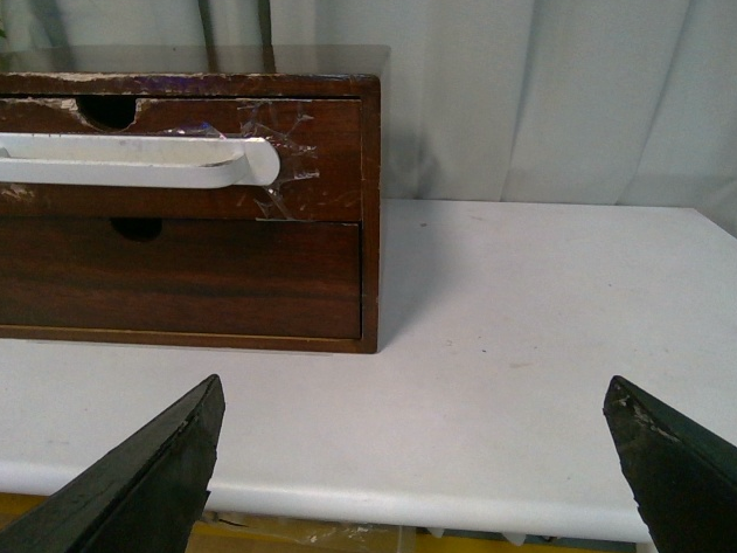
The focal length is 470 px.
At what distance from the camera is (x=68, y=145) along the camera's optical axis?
0.985 ft

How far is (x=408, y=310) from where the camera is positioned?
17.43 inches

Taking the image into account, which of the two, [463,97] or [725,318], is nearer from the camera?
[725,318]

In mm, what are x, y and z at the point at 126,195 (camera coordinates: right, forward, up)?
(-168, 322, 56)

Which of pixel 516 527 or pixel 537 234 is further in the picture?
pixel 537 234

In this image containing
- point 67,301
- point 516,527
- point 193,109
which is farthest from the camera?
point 67,301

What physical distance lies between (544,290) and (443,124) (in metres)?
0.265

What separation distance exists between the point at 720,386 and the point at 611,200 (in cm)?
36.1

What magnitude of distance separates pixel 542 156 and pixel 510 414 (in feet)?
1.356

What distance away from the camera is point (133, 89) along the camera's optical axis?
28.8 centimetres

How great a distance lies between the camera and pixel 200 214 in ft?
1.073

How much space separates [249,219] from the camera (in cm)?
32.7

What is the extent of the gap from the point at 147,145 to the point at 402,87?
1.245ft

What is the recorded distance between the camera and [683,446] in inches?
3.03

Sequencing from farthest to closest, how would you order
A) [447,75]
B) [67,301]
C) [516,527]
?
[447,75] → [67,301] → [516,527]

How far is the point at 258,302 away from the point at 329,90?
169 mm

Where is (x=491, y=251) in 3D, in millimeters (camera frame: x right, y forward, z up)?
(143, 544, 29)

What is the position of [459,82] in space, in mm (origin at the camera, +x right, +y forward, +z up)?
(113, 578, 241)

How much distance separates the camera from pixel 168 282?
0.360 metres

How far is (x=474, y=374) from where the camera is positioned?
36.6 centimetres

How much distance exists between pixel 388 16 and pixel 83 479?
593mm

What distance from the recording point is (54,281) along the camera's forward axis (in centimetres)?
36.9

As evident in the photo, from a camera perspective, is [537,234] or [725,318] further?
[537,234]
